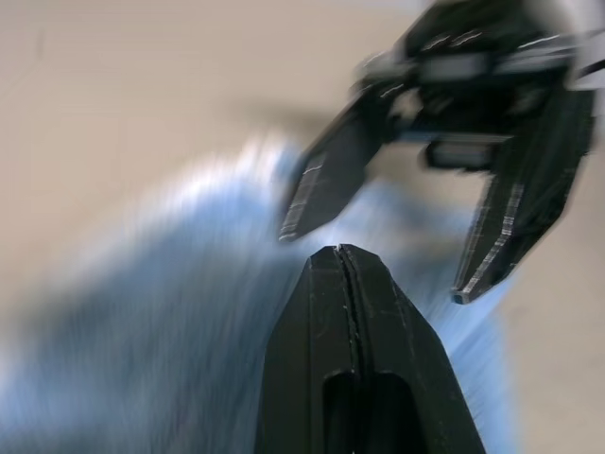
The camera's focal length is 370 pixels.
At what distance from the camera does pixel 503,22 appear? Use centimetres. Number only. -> 11.6
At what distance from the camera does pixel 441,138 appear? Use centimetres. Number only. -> 14.3
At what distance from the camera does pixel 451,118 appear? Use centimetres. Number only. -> 13.8
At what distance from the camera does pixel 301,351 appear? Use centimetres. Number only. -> 6.2
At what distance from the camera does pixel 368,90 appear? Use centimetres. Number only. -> 15.7
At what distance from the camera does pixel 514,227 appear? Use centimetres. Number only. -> 9.1
